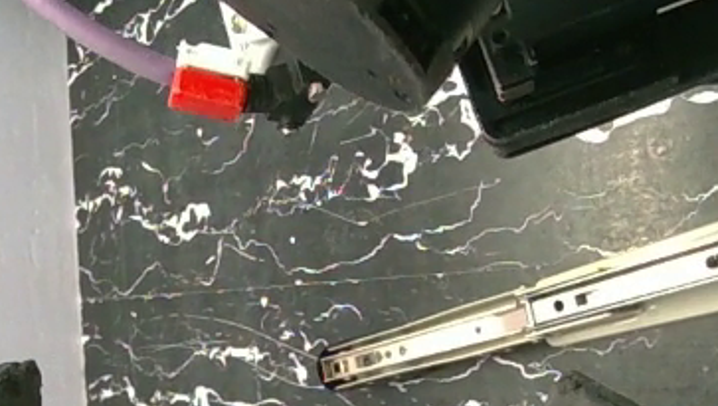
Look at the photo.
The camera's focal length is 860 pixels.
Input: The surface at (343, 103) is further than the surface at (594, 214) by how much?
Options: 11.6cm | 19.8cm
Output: 11.6cm
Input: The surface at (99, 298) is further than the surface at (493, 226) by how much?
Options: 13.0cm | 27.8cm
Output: 27.8cm
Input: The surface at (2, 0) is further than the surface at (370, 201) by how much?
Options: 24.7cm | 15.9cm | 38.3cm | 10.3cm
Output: 24.7cm
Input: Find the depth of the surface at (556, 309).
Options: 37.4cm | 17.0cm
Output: 37.4cm
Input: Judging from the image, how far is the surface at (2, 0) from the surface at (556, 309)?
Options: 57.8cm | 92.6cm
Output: 57.8cm
